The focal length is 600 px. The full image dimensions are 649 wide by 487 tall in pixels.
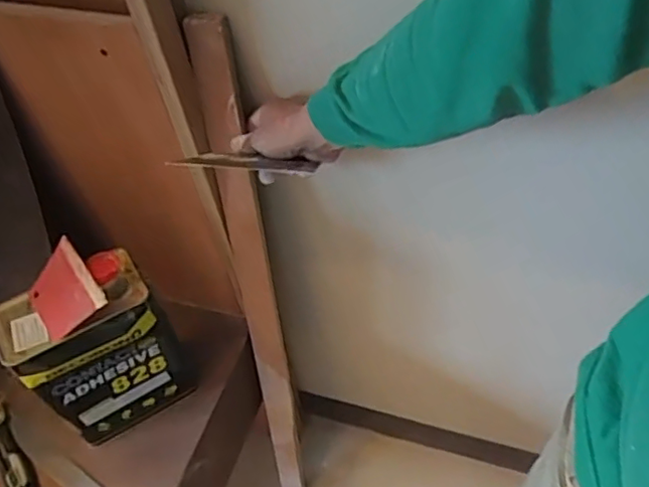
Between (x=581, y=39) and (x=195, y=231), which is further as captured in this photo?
(x=195, y=231)

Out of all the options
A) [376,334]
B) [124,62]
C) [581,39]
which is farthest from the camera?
[376,334]

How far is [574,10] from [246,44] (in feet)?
1.381

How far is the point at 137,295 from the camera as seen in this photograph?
2.385ft

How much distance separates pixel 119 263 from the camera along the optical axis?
2.423 ft

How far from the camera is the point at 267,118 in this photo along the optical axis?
632mm

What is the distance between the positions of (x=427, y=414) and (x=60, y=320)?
73.4cm

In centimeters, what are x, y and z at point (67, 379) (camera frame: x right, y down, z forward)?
(-30.5, 16.3, 73.8)

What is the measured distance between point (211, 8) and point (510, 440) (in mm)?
903

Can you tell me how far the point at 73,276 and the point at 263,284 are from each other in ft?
0.894

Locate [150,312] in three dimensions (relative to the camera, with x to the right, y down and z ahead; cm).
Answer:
(-20.9, 8.3, 74.0)

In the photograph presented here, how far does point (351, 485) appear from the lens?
1.239 m

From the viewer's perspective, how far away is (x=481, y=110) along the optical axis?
1.315 feet

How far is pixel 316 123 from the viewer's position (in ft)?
1.840

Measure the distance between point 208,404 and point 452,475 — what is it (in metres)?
0.592

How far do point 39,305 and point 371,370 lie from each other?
0.595 metres

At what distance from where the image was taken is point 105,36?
61.5 cm

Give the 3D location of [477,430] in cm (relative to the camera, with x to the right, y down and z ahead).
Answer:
(29.3, 35.7, 114.0)

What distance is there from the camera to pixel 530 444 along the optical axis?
42.15 inches

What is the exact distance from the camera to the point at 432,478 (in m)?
1.220

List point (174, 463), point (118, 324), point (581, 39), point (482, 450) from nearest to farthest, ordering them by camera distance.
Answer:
1. point (581, 39)
2. point (118, 324)
3. point (174, 463)
4. point (482, 450)

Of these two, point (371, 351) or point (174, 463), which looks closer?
point (174, 463)

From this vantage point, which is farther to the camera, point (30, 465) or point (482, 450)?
point (482, 450)
